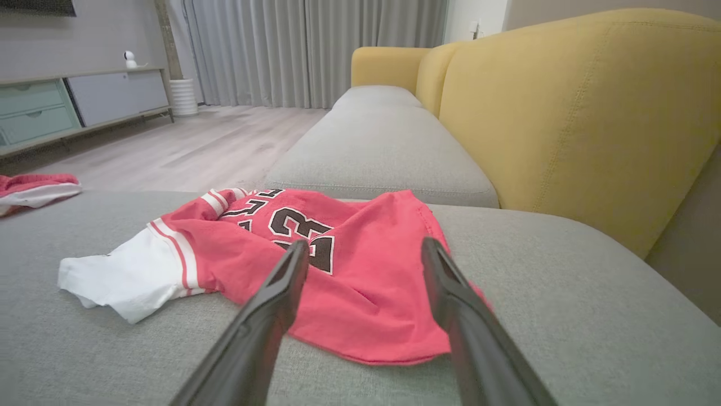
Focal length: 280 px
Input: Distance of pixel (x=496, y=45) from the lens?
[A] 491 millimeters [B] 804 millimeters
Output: [B]
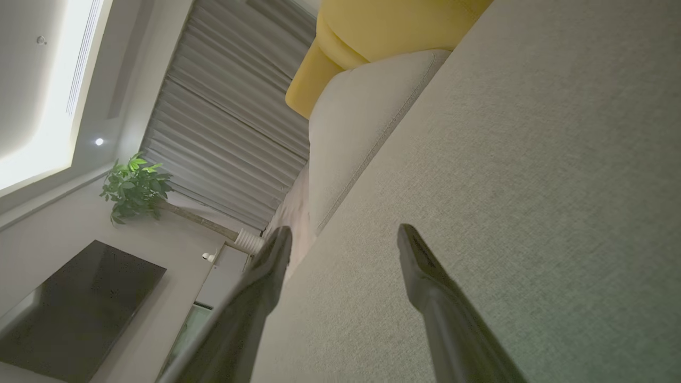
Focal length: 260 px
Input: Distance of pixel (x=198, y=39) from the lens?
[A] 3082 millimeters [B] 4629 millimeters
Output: [A]
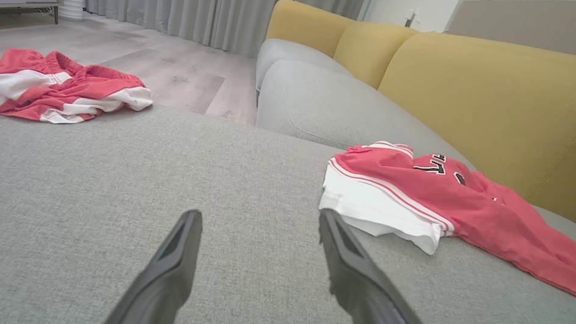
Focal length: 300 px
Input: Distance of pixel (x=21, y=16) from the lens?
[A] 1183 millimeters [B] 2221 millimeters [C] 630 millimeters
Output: [B]
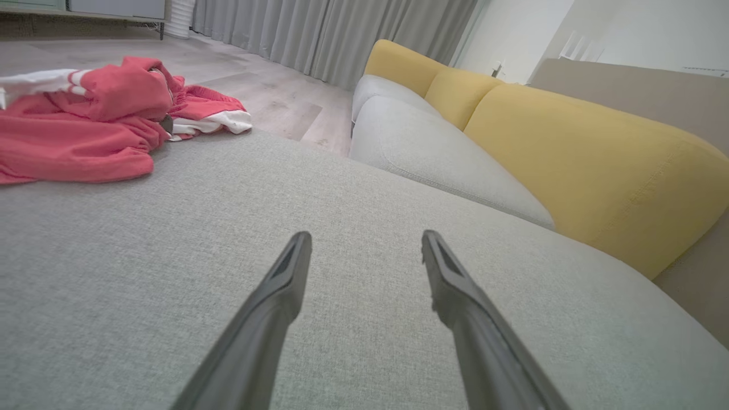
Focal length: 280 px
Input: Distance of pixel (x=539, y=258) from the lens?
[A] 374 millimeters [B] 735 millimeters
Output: [A]
